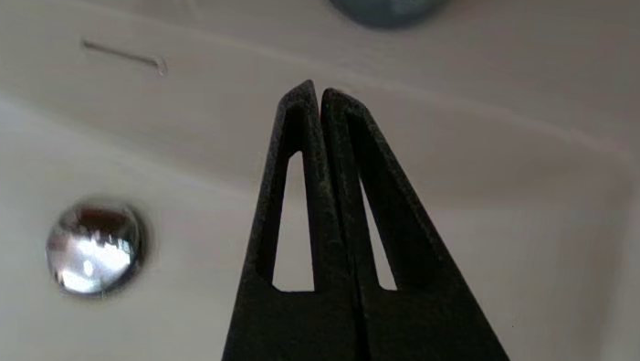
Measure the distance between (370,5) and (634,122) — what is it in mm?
130

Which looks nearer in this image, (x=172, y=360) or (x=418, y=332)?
(x=418, y=332)

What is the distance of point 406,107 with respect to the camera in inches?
11.36

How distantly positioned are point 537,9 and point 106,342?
1.046 ft

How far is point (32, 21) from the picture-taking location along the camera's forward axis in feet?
1.20

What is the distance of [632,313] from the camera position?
239 mm

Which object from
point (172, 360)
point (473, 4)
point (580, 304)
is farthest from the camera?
point (172, 360)

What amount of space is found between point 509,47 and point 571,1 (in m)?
0.04

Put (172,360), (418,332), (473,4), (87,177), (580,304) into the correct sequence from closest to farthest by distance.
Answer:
(418,332), (580,304), (473,4), (172,360), (87,177)

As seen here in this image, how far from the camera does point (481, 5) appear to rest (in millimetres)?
294

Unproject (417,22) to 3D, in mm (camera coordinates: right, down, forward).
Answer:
(48, -80, 293)

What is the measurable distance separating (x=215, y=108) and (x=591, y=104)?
0.20m

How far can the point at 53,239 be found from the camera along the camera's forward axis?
39.0 cm

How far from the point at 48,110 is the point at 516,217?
33.8cm

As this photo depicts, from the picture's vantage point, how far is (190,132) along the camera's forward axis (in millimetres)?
374

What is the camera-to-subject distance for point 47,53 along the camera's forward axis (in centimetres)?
38.1

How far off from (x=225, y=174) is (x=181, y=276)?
7.2cm

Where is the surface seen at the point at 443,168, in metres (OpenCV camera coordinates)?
(0.063, -0.007, 0.309)

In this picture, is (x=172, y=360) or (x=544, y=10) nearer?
(x=544, y=10)

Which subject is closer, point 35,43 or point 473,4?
point 473,4

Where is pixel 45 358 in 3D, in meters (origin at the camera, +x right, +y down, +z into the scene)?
(-0.178, 0.115, 0.372)

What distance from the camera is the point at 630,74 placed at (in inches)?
10.69

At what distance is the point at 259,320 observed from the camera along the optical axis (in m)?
0.08
